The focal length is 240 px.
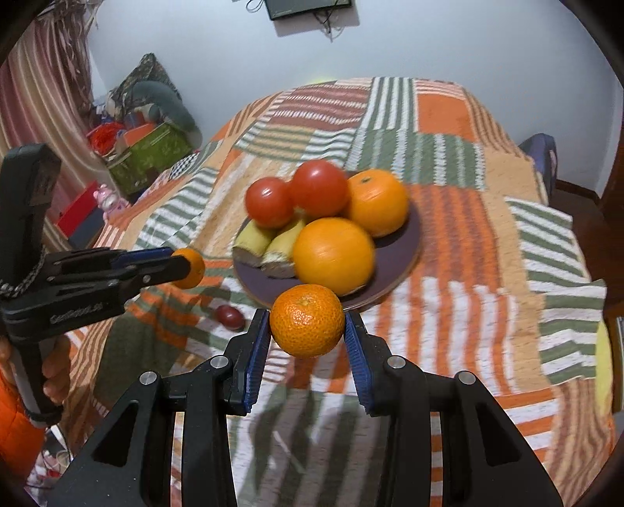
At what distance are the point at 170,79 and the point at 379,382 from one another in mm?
1797

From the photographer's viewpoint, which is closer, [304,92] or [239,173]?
[239,173]

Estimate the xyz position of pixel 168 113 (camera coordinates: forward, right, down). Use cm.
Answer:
(113.9, -85.9, -91.8)

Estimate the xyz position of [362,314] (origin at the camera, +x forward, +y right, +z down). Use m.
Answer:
(0.171, 0.042, 0.042)

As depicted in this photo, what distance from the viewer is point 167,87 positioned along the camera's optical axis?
40.75 inches

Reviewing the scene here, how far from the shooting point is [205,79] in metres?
1.062

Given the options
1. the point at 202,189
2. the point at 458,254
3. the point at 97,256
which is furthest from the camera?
the point at 202,189

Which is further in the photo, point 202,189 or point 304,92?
point 304,92

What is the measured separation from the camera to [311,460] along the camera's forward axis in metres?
0.105

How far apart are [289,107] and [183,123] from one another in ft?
4.033

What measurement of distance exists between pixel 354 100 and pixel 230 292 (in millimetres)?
458

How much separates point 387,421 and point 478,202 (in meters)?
0.244

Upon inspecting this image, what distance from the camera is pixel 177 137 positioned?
4.268 ft

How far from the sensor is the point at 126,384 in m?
0.157

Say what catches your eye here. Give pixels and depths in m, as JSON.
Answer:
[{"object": "plate", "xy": [413, 234], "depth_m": 0.198}]

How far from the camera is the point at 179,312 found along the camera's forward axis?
0.221 meters

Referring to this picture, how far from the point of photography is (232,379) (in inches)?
2.76

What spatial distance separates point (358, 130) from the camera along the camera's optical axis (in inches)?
14.66
